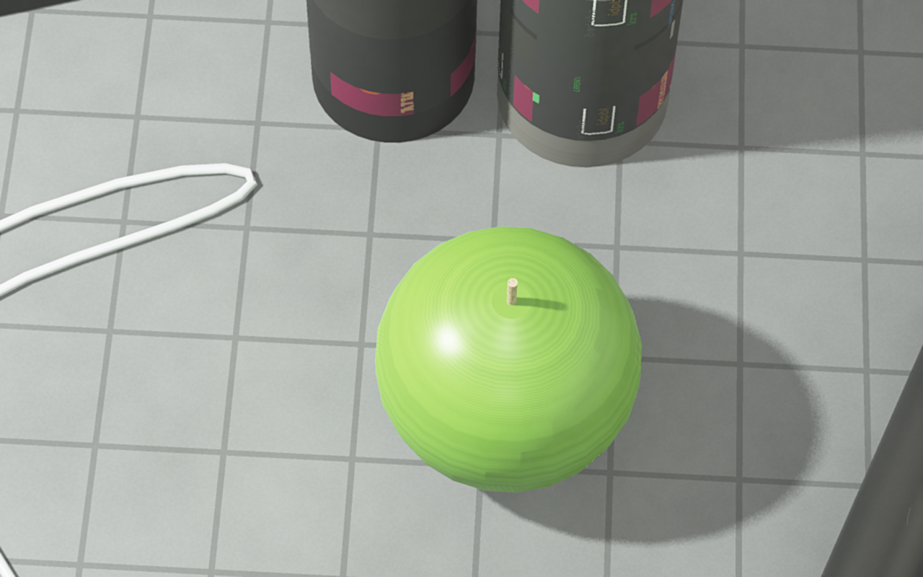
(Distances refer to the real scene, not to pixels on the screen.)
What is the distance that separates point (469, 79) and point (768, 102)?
9.0cm

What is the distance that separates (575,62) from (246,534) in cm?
15.8

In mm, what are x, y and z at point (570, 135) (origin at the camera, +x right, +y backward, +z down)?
(31, -794, -44)

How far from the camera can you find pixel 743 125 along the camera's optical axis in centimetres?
81.6

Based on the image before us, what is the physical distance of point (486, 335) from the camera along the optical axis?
2.328 feet

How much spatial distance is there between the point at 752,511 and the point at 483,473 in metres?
0.083

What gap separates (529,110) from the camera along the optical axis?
2.601 feet

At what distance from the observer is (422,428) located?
2.365ft

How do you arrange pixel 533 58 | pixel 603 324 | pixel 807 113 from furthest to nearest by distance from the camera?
pixel 807 113 > pixel 533 58 > pixel 603 324

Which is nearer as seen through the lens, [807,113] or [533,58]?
[533,58]

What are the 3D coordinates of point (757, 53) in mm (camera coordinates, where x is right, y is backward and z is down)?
(89, -828, -71)

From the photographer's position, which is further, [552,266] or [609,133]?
[609,133]

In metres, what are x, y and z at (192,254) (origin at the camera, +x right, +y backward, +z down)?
(-0.077, -0.794, -0.010)

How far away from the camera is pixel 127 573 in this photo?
0.747 metres

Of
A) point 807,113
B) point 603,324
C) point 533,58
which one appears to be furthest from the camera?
point 807,113

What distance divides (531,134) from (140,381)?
13.4 cm

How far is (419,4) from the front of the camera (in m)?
0.751

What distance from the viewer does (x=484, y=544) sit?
752 millimetres

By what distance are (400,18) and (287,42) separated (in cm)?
8.2

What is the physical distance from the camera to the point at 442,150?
0.811 meters

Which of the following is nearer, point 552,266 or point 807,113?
point 552,266

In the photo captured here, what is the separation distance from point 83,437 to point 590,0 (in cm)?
18.5

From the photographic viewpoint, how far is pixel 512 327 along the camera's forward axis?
0.710m
